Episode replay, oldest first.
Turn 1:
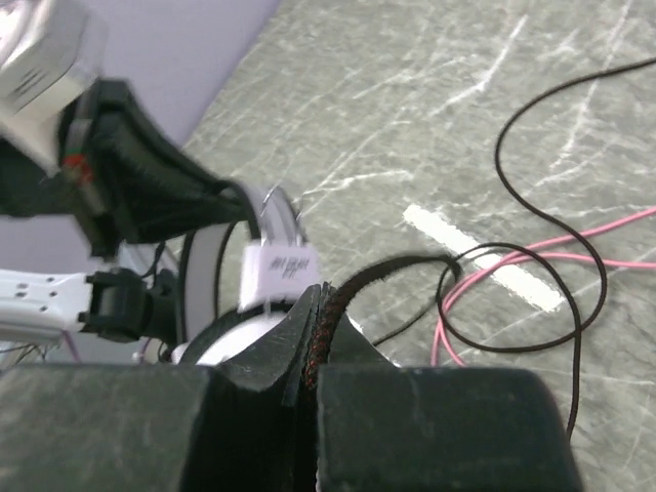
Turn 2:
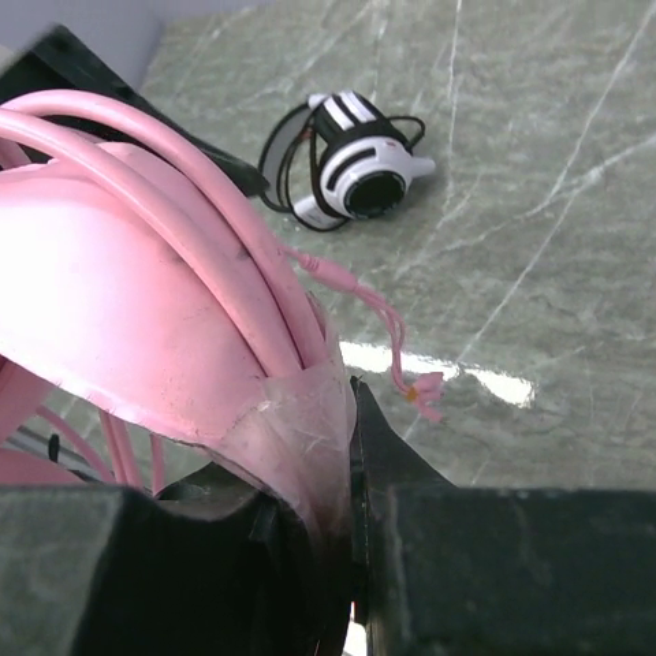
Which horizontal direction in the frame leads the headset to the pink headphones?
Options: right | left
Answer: left
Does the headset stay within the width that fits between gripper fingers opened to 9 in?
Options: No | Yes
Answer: Yes
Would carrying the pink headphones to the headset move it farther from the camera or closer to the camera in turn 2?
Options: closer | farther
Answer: farther
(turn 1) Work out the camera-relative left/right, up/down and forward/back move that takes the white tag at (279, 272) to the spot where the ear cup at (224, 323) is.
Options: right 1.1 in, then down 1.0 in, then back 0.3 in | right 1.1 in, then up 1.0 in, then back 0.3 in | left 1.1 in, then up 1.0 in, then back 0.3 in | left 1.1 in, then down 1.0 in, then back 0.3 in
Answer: left 1.1 in, then down 1.0 in, then back 0.3 in
